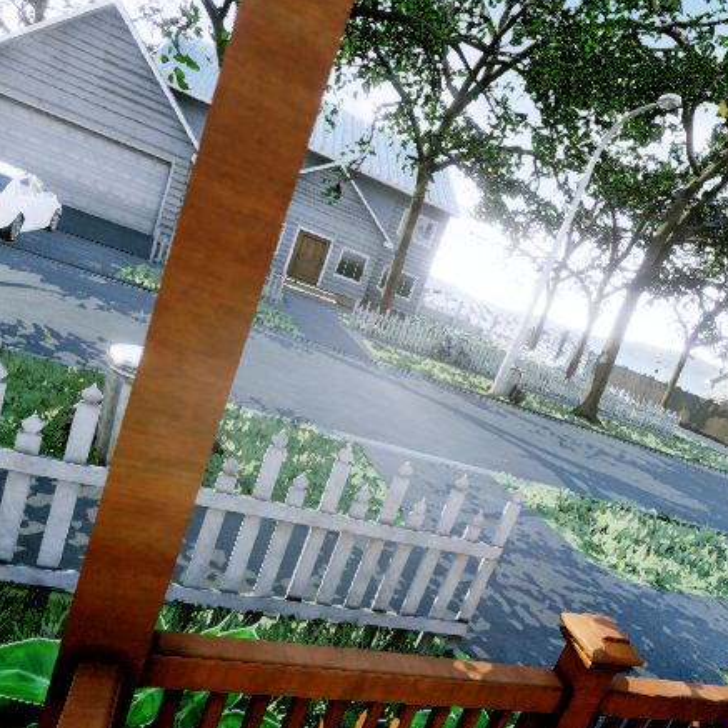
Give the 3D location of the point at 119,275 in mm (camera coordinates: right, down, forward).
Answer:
(-5861, -2073, 13438)

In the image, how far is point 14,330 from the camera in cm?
708

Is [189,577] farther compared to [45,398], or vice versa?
[45,398]

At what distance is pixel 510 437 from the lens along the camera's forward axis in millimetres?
11383

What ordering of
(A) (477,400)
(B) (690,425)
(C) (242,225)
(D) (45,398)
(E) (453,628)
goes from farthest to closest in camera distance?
(B) (690,425)
(A) (477,400)
(D) (45,398)
(E) (453,628)
(C) (242,225)

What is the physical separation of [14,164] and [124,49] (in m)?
4.80

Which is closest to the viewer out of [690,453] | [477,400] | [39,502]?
[39,502]

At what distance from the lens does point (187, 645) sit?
96cm

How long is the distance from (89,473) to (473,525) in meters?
2.12

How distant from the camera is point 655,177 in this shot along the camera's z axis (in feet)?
60.5

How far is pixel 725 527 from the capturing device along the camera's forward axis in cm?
1041

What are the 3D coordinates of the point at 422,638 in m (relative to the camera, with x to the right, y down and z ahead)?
(0.38, 1.78, 3.32)

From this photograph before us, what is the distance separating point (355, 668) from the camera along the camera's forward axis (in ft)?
3.40

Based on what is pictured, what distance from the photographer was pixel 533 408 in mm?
16601

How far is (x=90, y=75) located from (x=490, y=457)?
54.2 ft

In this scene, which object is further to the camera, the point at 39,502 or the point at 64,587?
the point at 39,502

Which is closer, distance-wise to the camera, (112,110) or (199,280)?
(199,280)

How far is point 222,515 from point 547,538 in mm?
4561

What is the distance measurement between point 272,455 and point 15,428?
2.89 metres

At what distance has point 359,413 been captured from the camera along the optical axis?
893 centimetres

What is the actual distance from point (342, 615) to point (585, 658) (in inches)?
87.7

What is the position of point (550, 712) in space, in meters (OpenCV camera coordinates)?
(0.44, 0.82, 1.19)

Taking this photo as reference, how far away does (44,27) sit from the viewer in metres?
16.3
